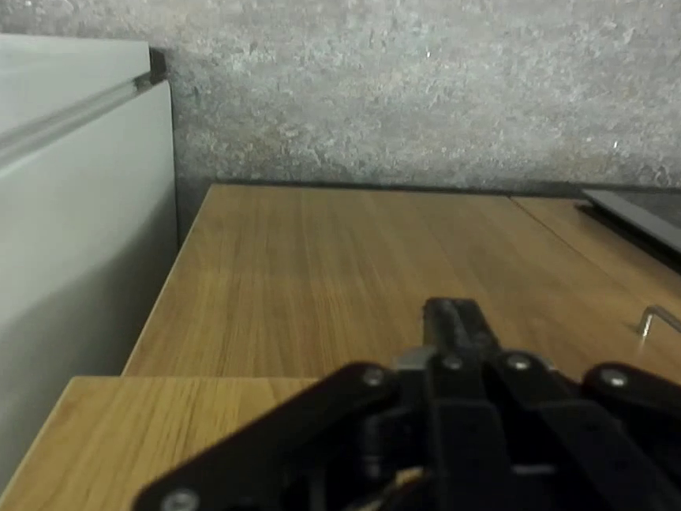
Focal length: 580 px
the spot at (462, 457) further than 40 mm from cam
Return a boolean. true
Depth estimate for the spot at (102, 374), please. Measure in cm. Around 62.9 cm.
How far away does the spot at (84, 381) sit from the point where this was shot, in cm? I'd say 30.6 cm.
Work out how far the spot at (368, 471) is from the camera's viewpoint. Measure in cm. It's about 12.3 cm away.
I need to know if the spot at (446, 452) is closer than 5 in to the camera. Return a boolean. true
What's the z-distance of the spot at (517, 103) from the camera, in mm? The camera is 953 mm from the spot at (517, 103).
